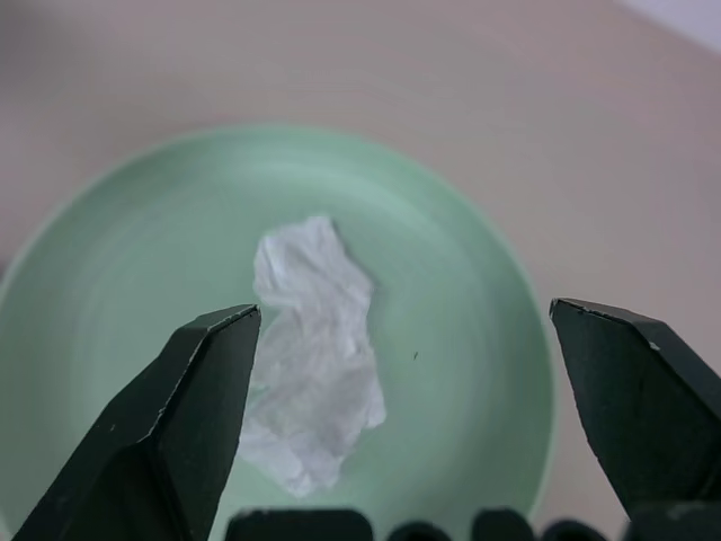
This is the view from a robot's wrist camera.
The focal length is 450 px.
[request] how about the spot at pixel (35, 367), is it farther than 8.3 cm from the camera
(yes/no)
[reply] yes
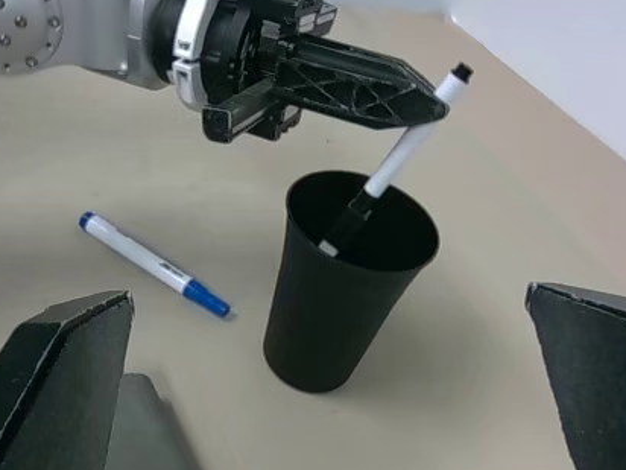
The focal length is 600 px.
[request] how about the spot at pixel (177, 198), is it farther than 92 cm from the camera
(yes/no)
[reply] no
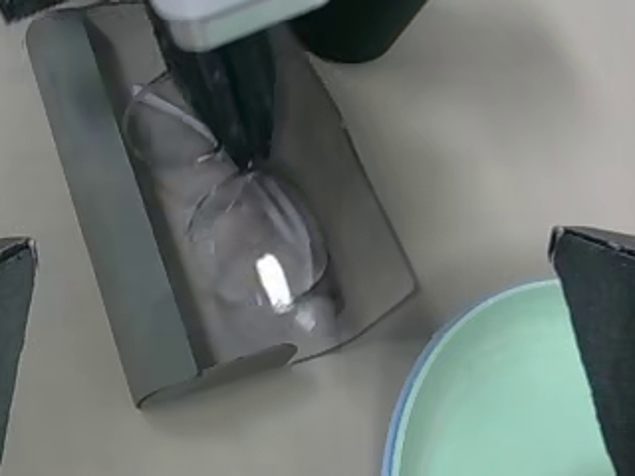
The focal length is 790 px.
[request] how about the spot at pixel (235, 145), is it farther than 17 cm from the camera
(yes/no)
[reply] yes
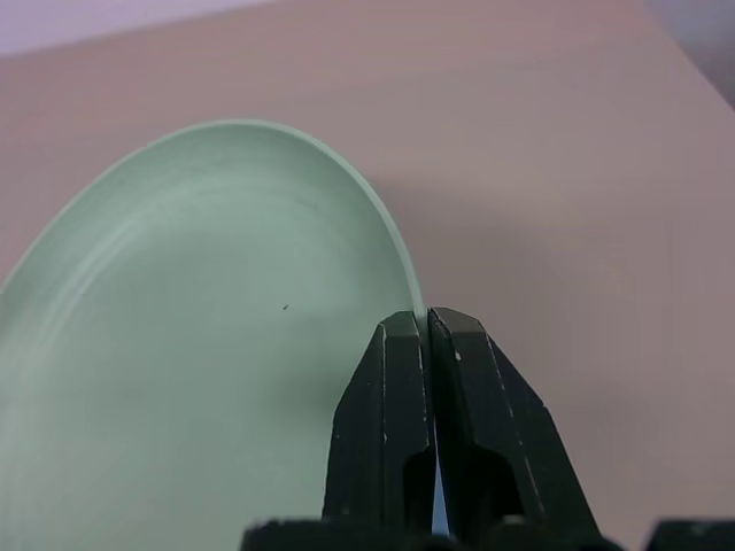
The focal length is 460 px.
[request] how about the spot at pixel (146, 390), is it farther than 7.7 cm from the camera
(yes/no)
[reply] yes
